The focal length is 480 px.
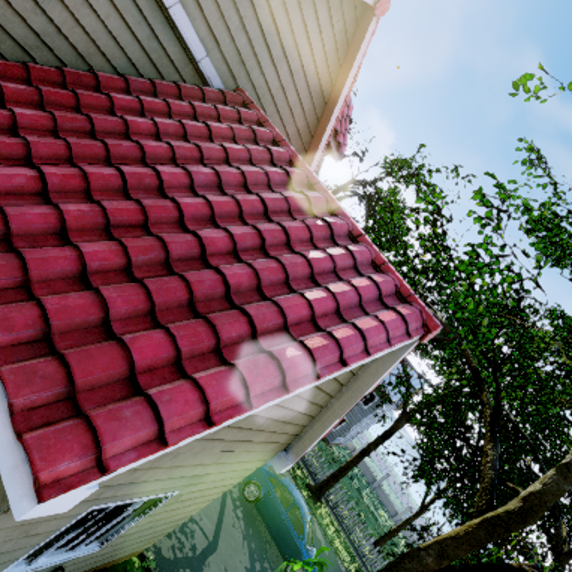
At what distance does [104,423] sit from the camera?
3550 millimetres

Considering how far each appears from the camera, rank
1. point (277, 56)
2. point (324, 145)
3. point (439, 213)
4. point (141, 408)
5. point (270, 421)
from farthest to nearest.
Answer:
point (324, 145) → point (277, 56) → point (439, 213) → point (270, 421) → point (141, 408)

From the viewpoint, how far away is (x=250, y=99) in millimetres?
8149

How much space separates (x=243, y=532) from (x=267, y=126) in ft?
39.7

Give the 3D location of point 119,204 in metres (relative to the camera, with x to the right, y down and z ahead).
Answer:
(-1.76, -0.88, 5.09)

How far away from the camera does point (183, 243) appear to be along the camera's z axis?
5123 mm

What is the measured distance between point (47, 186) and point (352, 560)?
2471 centimetres

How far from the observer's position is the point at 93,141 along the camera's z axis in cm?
560

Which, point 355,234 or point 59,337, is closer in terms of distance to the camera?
point 59,337

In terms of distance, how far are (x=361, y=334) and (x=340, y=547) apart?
865 inches

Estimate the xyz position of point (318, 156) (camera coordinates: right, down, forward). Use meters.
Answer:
(0.73, -2.96, 10.70)

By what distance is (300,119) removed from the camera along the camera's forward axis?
32.1 ft

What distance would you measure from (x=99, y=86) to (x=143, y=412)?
481 centimetres

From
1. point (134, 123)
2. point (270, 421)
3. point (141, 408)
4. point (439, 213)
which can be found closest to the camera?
point (141, 408)

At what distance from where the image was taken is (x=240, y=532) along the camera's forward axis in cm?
1445

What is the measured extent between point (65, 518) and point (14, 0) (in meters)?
5.69

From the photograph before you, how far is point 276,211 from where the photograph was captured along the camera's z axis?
6391 millimetres

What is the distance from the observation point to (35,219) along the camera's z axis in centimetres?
449

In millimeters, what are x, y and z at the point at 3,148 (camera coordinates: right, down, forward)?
(-2861, -1404, 4901)

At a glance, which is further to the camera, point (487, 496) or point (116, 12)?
point (487, 496)

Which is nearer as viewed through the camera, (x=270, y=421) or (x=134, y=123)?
(x=134, y=123)

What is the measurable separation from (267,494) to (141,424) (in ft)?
46.3

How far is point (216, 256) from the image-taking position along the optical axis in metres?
5.33
